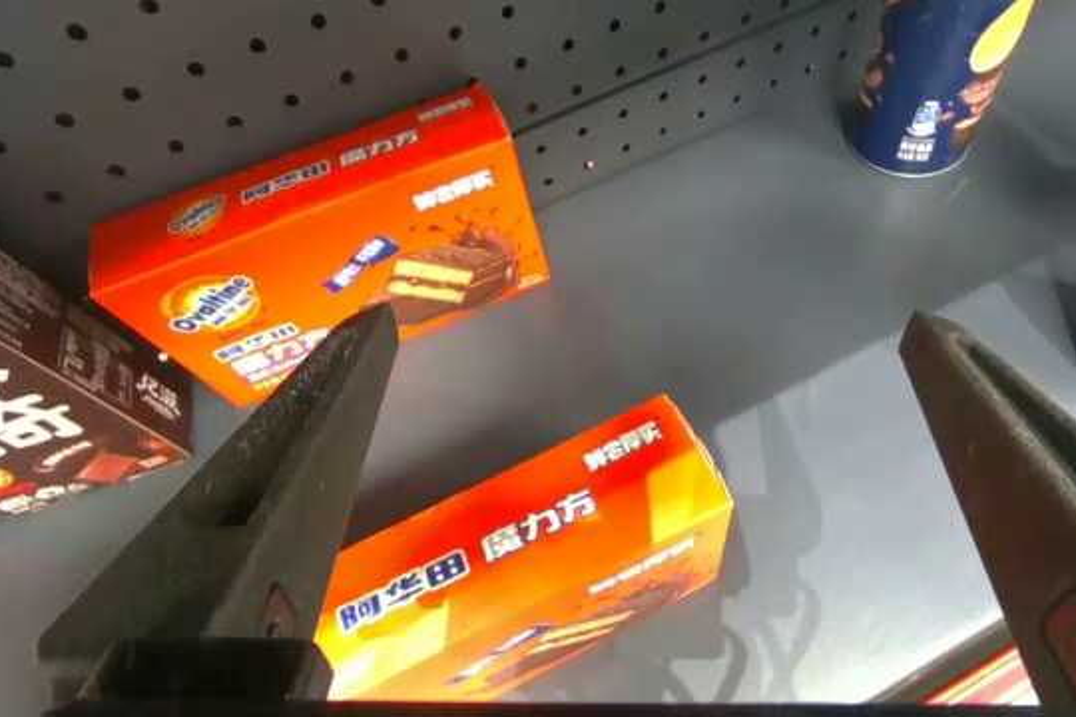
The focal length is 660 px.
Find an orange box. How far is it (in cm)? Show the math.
Position in the image: (383, 218)
Endpoints: (135, 327), (523, 186)
Size in pixels = sqrt((523 - 135)**2 + (327 - 186)**2) = 413 px
Actual size ~ 17.0 cm
Depth = focal length * actual size / size in pixels = 660 * 17.0 / 413 = 27.2 cm
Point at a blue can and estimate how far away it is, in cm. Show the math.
Position in the image: (945, 38)
Endpoints: (871, 57), (990, 96)
Size in pixels = sqrt((990 - 871)**2 + (96 - 57)**2) = 125 px
Actual size ~ 6.0 cm
Depth = focal length * actual size / size in pixels = 660 * 6.0 / 125 = 31.7 cm
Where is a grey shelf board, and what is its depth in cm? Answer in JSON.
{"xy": [750, 257], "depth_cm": 34.6}
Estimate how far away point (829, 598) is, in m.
0.259
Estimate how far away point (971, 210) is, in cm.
35.4
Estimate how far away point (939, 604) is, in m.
0.256
